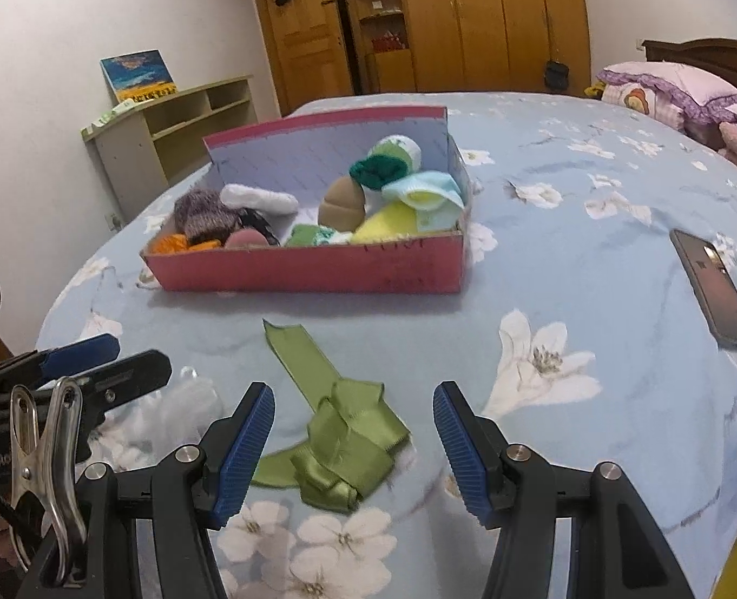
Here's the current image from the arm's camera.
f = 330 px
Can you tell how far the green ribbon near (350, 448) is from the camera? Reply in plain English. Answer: Looks like 5.9 inches.
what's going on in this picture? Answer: a gripper with its jaws open is over a bed with a blue floral sheet, facing a folded green ribbon with an open pinkish-red box of soft items behind it.
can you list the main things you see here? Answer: there's an open box of rolled-up fabric items, a green ribbon, a phone, some pillows, a small shelf, wooden cabinets and a bed with a floral sheet.
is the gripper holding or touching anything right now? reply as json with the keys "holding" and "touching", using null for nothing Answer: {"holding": null, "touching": null}
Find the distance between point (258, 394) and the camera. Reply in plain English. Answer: 4.0 inches from the camera.
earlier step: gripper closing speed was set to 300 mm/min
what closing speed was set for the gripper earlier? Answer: it was set to 300 mm/min.
